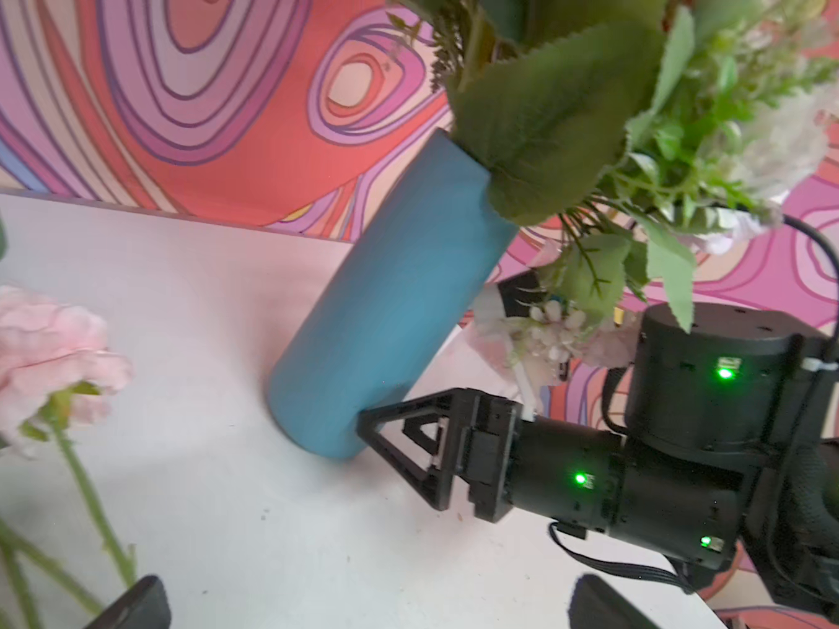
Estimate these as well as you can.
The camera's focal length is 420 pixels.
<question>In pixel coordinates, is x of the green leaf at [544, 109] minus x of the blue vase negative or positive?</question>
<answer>positive</answer>
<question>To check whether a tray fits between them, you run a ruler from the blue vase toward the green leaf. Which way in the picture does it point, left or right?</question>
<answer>right</answer>
